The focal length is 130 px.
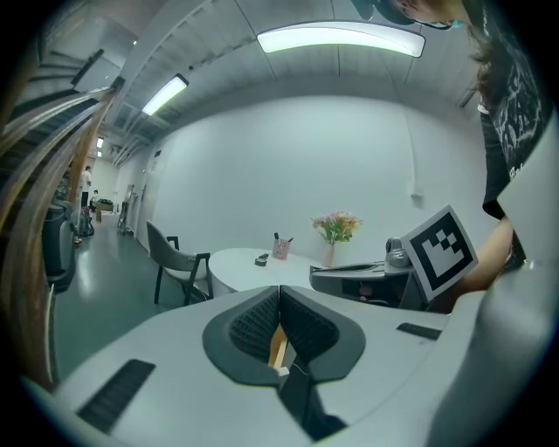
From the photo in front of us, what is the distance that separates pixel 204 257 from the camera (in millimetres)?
861

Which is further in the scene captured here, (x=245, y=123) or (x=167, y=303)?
(x=245, y=123)

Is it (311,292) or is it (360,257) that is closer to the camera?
(311,292)

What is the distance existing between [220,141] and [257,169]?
2.294 feet

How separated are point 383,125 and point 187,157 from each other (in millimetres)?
2247

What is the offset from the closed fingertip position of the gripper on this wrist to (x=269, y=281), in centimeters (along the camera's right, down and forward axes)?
(-3.9, 14.5, 30.0)

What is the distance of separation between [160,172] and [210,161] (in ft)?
4.615

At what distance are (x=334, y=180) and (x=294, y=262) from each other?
0.627 metres

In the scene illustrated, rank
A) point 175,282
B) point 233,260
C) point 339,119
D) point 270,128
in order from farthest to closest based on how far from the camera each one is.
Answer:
1. point 175,282
2. point 270,128
3. point 339,119
4. point 233,260

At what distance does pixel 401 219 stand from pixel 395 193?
0.609 feet

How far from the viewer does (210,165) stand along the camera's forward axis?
1.306 m

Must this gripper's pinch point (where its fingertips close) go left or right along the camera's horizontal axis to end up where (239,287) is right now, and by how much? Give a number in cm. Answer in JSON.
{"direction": "left", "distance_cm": 11.4}

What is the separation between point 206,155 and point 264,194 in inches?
38.38

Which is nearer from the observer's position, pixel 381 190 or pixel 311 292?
pixel 311 292

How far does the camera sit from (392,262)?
12.4cm

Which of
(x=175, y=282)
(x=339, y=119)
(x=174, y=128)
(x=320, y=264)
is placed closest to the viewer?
(x=320, y=264)

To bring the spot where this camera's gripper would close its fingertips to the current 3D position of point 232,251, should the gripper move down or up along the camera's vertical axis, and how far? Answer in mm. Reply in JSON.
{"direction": "down", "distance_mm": 101}

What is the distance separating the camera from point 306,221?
2.999ft

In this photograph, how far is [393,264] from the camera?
12.2cm

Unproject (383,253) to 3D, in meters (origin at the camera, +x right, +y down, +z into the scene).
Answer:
(0.693, 0.215, 0.726)

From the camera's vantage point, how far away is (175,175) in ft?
5.116

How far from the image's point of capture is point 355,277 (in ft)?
0.429

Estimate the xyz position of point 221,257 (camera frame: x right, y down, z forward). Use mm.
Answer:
(-238, 153, 512)

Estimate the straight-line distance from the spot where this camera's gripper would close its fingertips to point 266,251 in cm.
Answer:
72.2

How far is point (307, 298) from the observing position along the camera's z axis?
3.40 inches

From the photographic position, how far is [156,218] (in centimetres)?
164.9

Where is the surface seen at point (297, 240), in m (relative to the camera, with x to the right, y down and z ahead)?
(0.131, 0.137, 0.921)
